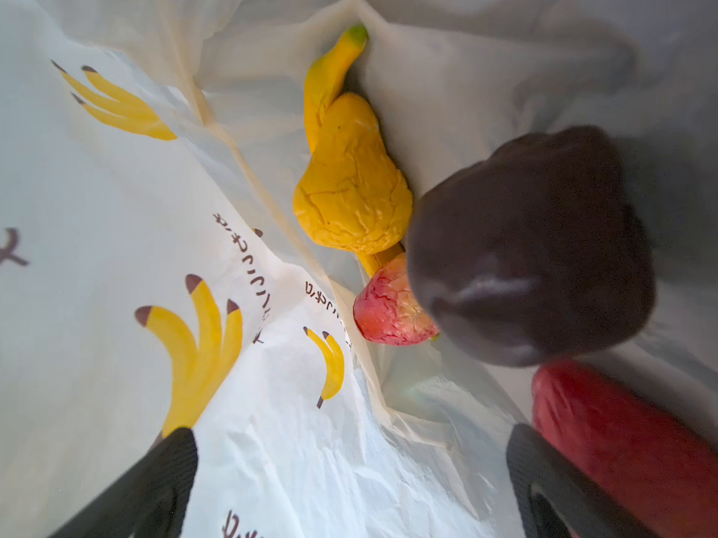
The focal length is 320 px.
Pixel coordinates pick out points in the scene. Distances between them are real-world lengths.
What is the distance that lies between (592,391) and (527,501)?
0.165 feet

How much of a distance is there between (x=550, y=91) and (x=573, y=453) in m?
0.11

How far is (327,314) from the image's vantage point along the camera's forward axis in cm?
24.0

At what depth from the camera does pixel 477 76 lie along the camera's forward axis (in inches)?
4.08

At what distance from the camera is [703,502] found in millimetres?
89

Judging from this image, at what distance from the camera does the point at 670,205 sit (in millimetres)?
74

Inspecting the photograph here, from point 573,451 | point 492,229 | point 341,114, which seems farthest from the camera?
point 341,114

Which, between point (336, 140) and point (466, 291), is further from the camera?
point (336, 140)

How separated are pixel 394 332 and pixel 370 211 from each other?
71 millimetres

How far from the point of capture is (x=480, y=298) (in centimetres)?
7.7

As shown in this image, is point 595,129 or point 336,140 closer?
point 595,129

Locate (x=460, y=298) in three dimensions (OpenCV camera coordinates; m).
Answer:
(0.025, 0.007, 0.080)

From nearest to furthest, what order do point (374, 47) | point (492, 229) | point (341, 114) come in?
1. point (492, 229)
2. point (374, 47)
3. point (341, 114)

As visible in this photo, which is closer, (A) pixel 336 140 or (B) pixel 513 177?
(B) pixel 513 177

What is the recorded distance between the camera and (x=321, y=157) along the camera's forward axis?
17.0 centimetres

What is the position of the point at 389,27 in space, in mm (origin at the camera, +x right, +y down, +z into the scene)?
(12, -88, 122)

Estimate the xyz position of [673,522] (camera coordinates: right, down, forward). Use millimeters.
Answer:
(84, 64, 90)

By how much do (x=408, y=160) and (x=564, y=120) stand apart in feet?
0.28

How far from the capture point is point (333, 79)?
0.519ft

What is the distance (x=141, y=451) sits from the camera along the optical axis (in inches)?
5.19

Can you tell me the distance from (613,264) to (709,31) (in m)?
0.04

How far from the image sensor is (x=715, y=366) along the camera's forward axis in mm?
80

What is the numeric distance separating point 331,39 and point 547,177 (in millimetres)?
133
